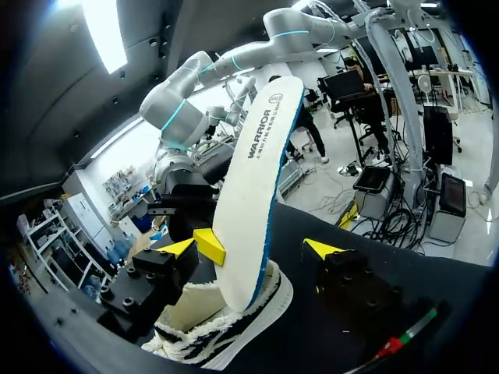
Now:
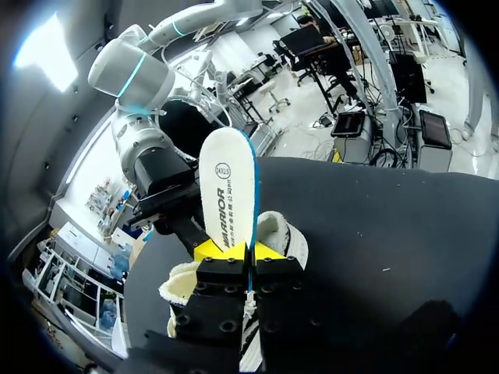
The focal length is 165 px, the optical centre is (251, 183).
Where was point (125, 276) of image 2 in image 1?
[121, 262]
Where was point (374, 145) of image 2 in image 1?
[393, 203]
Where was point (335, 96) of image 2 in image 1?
[367, 145]
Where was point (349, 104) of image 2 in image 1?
[377, 157]
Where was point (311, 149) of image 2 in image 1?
[332, 195]
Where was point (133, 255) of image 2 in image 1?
[135, 248]
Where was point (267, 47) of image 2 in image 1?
[311, 81]
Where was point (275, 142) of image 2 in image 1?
[300, 180]
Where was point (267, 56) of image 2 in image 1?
[310, 91]
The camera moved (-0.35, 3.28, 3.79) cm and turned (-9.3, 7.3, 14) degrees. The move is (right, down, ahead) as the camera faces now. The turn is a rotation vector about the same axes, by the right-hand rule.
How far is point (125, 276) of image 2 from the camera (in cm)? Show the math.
In image 1: (121, 262)
Lens distortion: too large to triangulate
Depth ~ 120.6 cm
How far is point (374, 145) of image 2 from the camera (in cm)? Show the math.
In image 1: (393, 203)
Lens distortion: too large to triangulate
Depth ~ 84.0 cm
